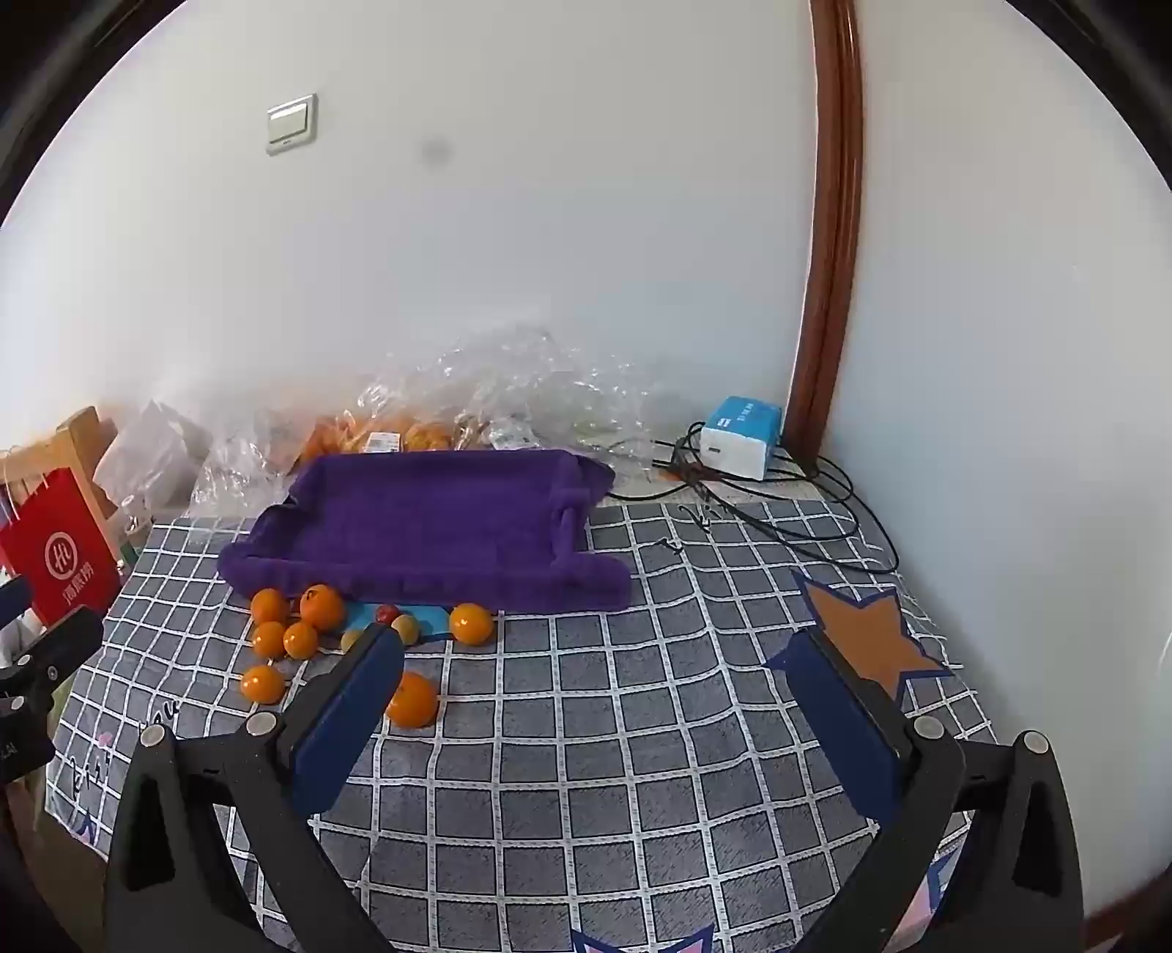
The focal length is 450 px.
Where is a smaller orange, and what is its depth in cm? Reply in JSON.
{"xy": [299, 636], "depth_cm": 30.0}
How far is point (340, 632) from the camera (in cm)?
33.6
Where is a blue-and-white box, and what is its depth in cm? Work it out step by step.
Location: (738, 438)
Opposite edges: (704, 423), (774, 447)
Span in pixels = sqrt((774 - 704)^2 + (447 - 423)^2) = 74 px
Real span ≈ 9.4 cm
Depth = focal length * real span / span in pixels = 450 * 9.4 / 74 = 57.2 cm
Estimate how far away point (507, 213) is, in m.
0.518
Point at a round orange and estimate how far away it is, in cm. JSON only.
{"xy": [412, 706], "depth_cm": 26.8}
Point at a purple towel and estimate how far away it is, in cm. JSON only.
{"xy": [441, 527], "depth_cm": 45.5}
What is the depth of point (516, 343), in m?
0.602
